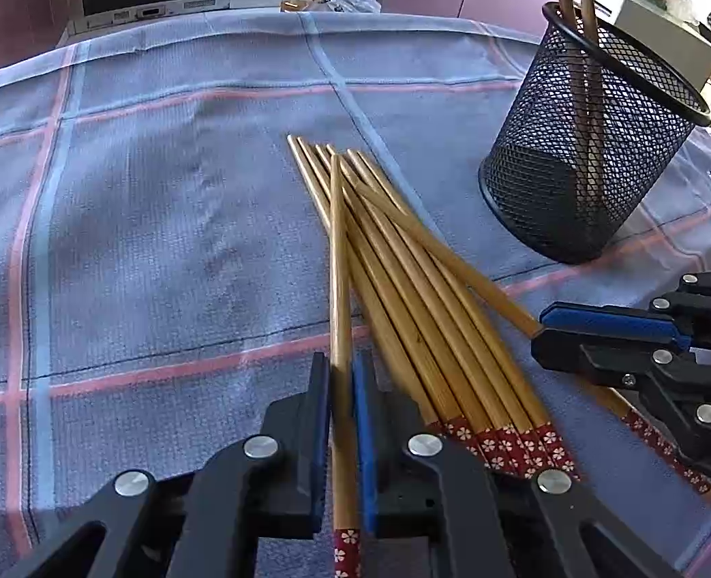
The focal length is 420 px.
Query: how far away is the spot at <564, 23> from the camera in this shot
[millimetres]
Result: 118mm
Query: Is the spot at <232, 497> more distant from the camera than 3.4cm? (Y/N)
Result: Y
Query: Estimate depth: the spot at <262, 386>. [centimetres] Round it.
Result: 13cm
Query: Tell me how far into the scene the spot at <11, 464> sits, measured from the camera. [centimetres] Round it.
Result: 9cm
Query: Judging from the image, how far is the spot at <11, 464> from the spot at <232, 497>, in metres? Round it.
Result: 0.09m
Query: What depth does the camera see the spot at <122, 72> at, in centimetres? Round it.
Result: 20cm
